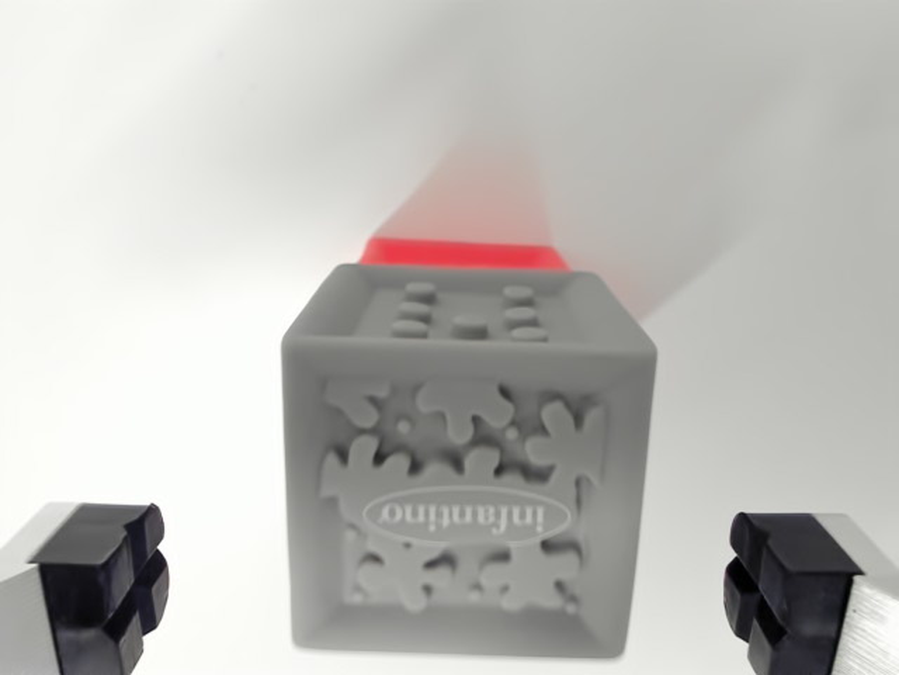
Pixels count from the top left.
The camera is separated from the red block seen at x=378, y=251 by 199 mm.
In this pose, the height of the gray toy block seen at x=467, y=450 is 107 mm.
